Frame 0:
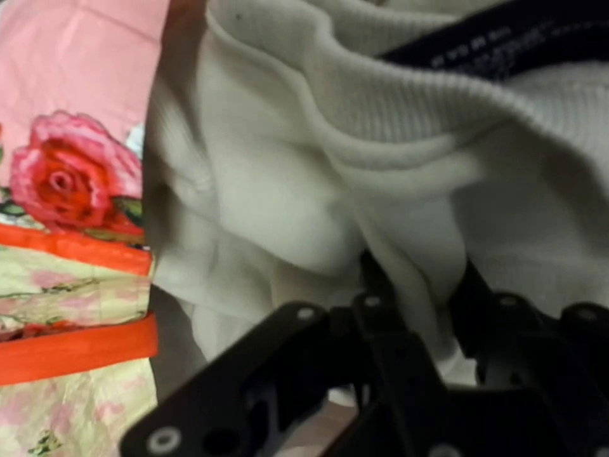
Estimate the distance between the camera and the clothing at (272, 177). Close to 0.151 m.
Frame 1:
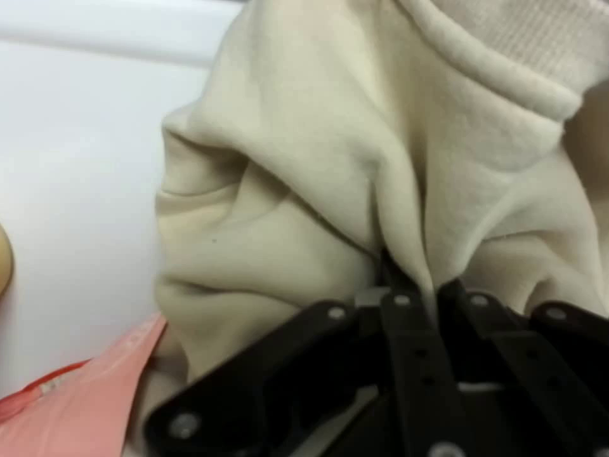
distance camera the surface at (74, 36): About 0.259 m.
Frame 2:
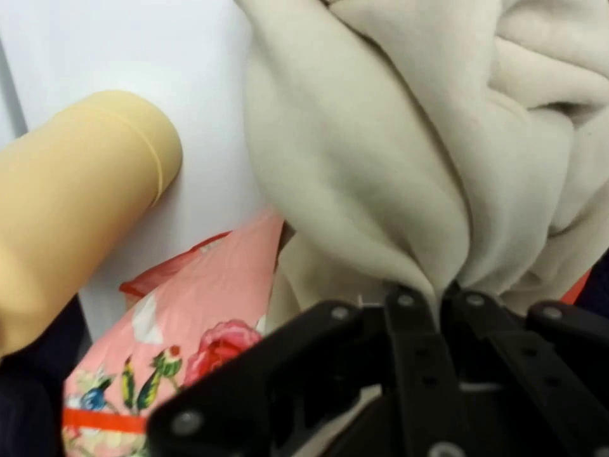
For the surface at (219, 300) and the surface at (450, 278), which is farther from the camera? The surface at (219, 300).
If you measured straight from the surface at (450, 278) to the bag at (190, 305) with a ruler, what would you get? Approximately 0.184 m.
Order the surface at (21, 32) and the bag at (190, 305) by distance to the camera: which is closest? the bag at (190, 305)
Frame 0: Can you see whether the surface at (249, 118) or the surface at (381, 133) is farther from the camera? That's the surface at (249, 118).
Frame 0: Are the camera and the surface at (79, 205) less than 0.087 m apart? no
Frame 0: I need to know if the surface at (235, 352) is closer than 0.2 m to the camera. yes
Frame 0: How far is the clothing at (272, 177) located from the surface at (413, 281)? I get 0.055 m.
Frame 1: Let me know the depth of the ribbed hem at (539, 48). I'd estimate 0.114 m.
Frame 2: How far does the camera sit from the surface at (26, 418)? Close to 0.458 m.
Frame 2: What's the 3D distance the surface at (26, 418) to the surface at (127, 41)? Roughly 0.363 m.
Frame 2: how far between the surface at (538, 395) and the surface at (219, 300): 0.218 m
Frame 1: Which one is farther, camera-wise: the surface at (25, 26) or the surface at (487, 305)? The farther one is the surface at (25, 26).
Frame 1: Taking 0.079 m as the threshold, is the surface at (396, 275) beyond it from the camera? yes
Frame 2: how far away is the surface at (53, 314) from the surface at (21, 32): It's about 0.242 m.
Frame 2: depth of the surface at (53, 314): 0.257 m.
